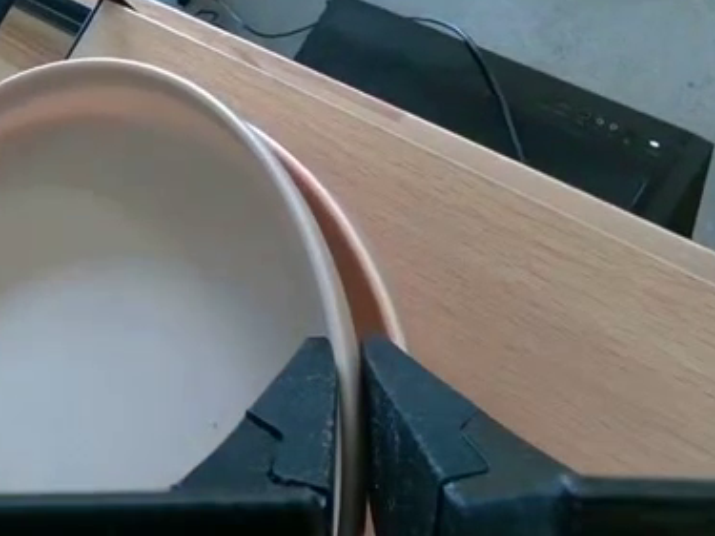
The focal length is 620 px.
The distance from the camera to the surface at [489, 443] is 6.9 centimeters.
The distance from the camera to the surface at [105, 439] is 14.1 centimeters.
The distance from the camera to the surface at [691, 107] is 114.1 centimeters.
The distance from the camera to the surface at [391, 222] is 16.8 centimeters.
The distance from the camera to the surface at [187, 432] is 13.2 centimeters.
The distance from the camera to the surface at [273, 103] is 18.4 centimeters.
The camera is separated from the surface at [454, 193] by 16.5 centimeters.
